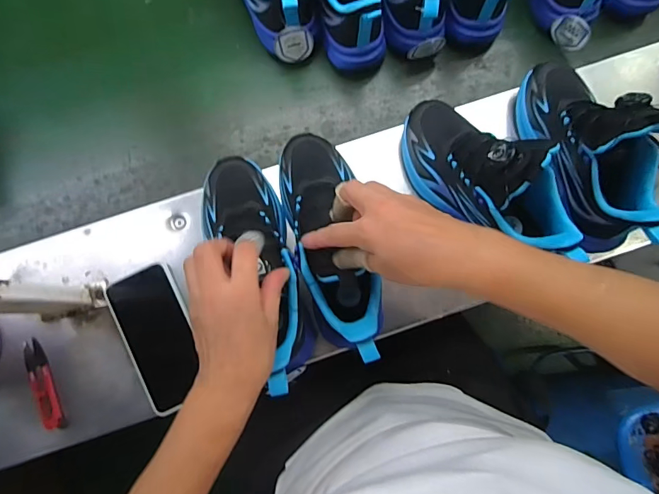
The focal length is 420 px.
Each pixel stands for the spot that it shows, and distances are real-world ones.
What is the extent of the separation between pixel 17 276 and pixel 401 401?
464 mm

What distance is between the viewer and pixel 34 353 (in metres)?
0.484

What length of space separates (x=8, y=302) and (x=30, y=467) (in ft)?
2.779

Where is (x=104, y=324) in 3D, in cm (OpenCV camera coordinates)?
(-26.0, 9.0, 48.6)

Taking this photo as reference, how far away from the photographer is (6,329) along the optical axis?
1.597 ft

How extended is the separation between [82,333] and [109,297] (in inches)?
2.21

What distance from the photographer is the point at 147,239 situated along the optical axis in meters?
0.520

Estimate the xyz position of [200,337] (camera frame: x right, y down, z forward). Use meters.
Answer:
(-0.102, 0.071, 0.331)

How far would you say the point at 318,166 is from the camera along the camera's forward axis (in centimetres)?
46.3

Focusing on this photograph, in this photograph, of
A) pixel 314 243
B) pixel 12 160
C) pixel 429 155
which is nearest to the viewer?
pixel 314 243

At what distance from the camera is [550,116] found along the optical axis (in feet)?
1.542

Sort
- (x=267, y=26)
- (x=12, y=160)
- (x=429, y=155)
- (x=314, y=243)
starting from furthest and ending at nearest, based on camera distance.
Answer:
(x=12, y=160) > (x=267, y=26) > (x=429, y=155) > (x=314, y=243)

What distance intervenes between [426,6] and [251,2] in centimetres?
21.4

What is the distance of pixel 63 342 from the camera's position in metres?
0.486

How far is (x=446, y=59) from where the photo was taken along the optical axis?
1.886 ft

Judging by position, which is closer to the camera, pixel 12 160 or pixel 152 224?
pixel 152 224

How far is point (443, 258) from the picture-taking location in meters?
0.294

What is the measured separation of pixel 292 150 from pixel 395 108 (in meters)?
0.170

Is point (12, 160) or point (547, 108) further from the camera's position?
point (12, 160)

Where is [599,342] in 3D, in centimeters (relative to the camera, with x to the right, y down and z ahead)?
(18.4, 6.5, 28.7)

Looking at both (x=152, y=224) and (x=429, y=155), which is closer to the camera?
(x=429, y=155)

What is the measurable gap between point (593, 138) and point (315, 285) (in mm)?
311

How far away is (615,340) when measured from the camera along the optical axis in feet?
0.917
